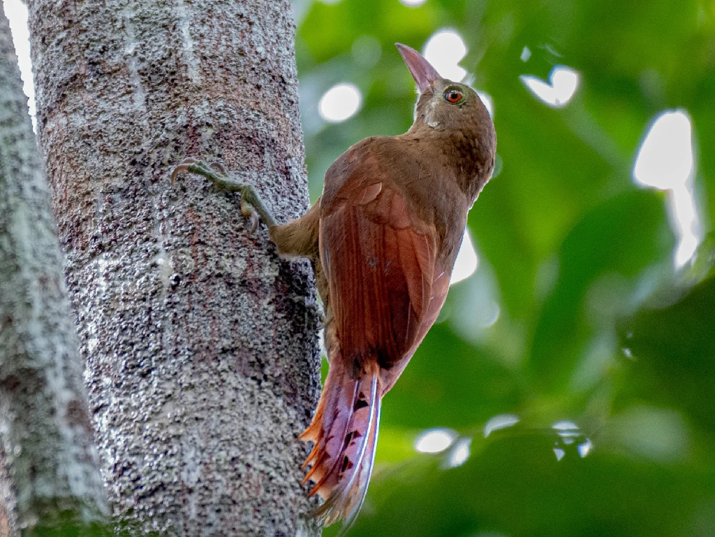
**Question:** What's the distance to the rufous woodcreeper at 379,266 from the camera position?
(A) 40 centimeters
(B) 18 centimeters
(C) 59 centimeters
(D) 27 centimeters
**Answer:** C

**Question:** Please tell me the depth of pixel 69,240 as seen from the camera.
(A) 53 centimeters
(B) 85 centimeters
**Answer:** A

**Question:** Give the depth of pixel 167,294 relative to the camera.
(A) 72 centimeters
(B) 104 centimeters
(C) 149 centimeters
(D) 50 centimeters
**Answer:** D

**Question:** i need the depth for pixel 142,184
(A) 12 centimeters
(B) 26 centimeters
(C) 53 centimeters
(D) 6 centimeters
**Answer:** C

